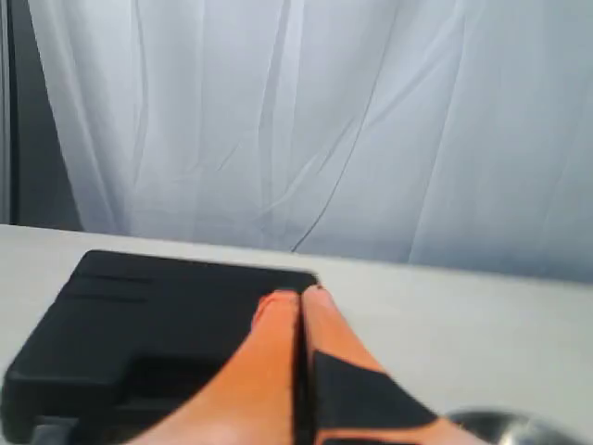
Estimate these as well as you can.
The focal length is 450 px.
How much depth separates the point at (x=204, y=53) from the point at (x=346, y=185), in inches? Return JSON.
=> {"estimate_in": 5}
Could you check which is nearer to the camera, the point at (x=501, y=219) or the point at (x=242, y=106)? Return JSON.
=> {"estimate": "point at (x=242, y=106)"}
Report the depth value at the point at (x=365, y=180). [inches] Return JSON.
=> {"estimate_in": 31}
